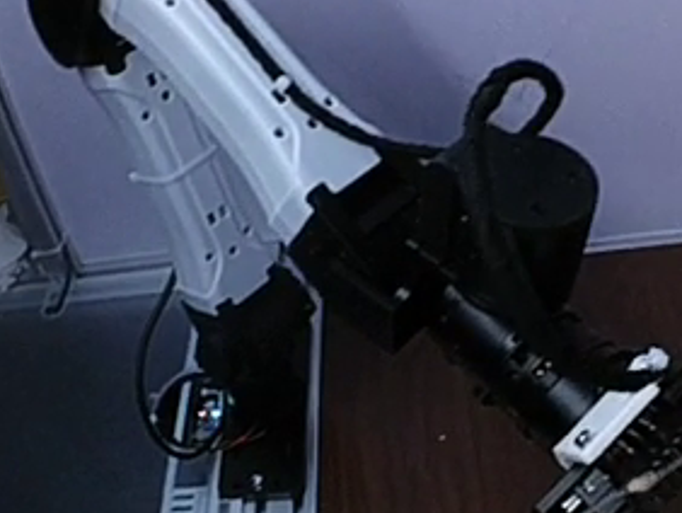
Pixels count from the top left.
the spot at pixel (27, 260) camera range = 0.918 meters
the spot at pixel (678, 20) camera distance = 0.689 meters
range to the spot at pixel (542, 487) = 0.598 meters
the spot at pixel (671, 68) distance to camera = 0.722 meters
